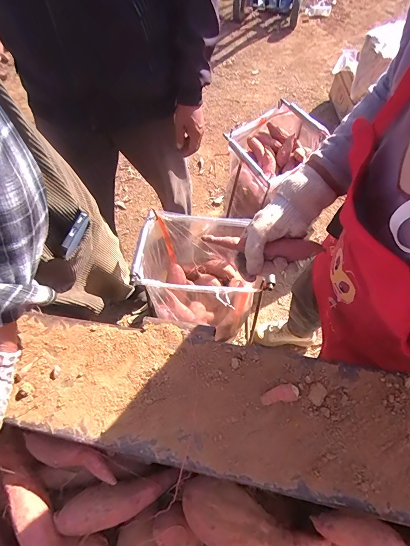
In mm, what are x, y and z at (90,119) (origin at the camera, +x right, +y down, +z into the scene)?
(-286, -383, 779)

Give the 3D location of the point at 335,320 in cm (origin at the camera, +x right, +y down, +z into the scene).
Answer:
(24.6, 8.9, 58.9)

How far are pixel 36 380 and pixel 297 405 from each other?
0.318m

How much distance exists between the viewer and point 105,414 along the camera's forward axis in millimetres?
360

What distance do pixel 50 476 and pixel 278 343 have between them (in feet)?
3.155

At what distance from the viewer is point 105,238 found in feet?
2.346

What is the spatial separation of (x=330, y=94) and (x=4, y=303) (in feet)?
7.404

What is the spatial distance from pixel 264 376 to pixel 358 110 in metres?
0.360

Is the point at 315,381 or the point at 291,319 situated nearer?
the point at 315,381

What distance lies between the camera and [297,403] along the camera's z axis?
0.346 metres

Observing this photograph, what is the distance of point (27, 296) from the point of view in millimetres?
329

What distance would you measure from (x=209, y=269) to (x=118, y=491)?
675 mm

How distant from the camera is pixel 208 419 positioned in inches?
13.57

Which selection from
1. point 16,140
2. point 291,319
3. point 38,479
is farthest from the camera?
point 291,319

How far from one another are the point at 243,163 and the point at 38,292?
0.713m

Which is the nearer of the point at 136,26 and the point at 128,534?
the point at 128,534

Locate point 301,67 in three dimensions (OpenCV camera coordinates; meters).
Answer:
(0.703, -1.497, 2.270)

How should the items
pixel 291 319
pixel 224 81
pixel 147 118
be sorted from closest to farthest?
pixel 147 118 < pixel 291 319 < pixel 224 81

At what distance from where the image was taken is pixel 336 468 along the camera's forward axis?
1.009 feet

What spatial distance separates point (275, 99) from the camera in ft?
6.962

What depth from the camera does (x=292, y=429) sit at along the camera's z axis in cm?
33.5

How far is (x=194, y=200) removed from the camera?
1588mm

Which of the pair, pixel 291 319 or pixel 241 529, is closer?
pixel 241 529
